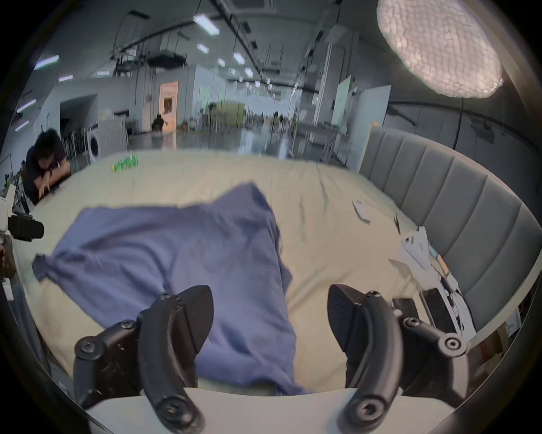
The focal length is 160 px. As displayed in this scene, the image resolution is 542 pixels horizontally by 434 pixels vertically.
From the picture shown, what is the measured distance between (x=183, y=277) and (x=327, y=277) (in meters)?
0.26

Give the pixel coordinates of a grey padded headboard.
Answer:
(439, 191)

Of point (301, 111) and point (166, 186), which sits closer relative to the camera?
point (166, 186)

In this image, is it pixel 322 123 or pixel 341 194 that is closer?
pixel 341 194

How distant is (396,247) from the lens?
378 mm

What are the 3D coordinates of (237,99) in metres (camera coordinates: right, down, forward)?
(-1.423, -4.903, 5.459)

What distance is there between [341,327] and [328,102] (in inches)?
244.81

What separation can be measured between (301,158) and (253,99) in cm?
467.0

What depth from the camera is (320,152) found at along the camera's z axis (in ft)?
13.70

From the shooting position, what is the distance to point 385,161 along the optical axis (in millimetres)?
694

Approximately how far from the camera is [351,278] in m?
0.28

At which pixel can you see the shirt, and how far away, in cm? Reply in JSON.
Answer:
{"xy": [181, 258], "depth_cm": 25.4}

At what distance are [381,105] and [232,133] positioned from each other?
4.65 metres

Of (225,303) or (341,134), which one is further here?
(341,134)

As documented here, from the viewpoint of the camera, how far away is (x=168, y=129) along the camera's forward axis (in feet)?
17.36

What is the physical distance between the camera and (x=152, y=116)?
15.932 ft

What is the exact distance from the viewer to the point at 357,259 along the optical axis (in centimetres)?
32.9

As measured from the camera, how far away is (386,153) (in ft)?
2.26

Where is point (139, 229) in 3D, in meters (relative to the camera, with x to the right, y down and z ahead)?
(-0.300, 0.027, 0.285)
